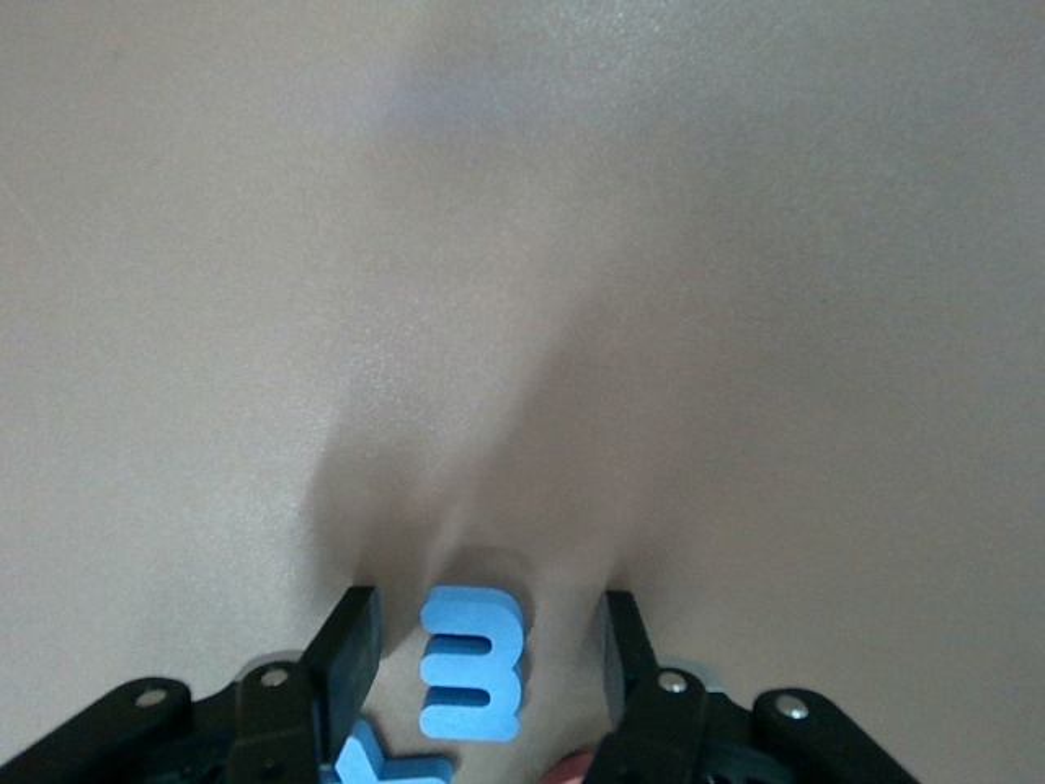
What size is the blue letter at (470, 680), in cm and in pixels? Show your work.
Actual size: about 3.8 cm
Endpoints: (469, 740), (473, 586)
Size in the image = sqrt((473 - 469)^2 + (740 - 586)^2) = 154 px
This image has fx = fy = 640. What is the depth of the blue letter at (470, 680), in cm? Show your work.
Depth = focal length * actual size / size in the image = 640 * 3.8 / 154 = 15.8 cm
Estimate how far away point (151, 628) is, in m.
0.156
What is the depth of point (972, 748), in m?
0.158
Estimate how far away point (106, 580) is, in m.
0.154
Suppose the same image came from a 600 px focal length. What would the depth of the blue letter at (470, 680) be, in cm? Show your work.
Depth = focal length * actual size / size in the image = 600 * 3.8 / 154 = 14.8 cm
